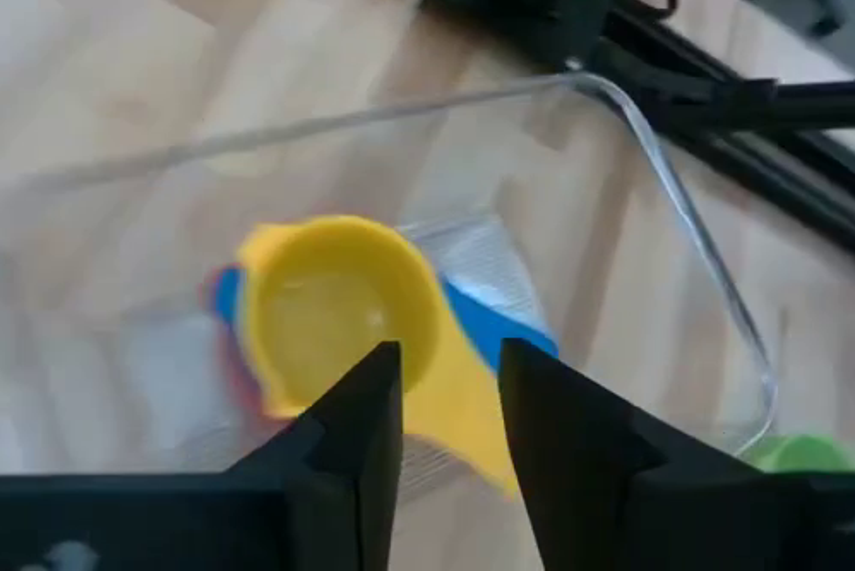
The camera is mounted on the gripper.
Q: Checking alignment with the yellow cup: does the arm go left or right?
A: Left, I think.
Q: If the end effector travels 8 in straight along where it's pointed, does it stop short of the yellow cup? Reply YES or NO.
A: NO.
